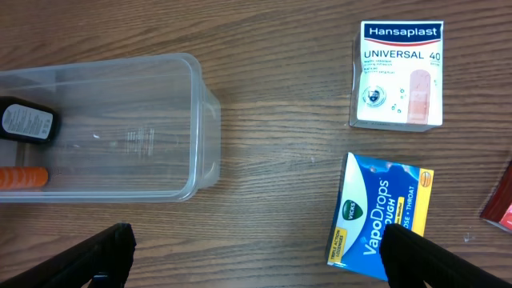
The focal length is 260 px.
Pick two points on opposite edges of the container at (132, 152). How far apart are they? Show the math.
Actual span: about 13.5 cm
Edge pixels: (110, 60), (110, 202)
Span in the image = 202 - 60 = 142 px
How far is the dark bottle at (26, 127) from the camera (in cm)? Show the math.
Actual span: about 5.0 cm
Edge pixels: (23, 142), (31, 103)
Span in the image = sqrt((31 - 23)^2 + (142 - 103)^2) = 40 px
Depth = focal length * actual span / span in the image = 260 * 5.0 / 40 = 32.5 cm
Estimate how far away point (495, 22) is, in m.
0.281
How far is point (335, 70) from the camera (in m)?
0.306
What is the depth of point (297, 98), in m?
0.310
